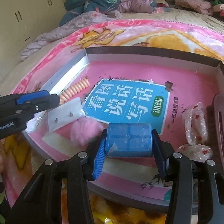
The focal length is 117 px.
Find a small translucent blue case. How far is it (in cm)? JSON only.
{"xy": [129, 139], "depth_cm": 10.1}
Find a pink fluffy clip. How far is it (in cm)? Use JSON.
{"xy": [85, 128], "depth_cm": 10.9}
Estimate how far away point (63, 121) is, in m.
0.144
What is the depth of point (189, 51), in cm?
25.3
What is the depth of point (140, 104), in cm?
15.9
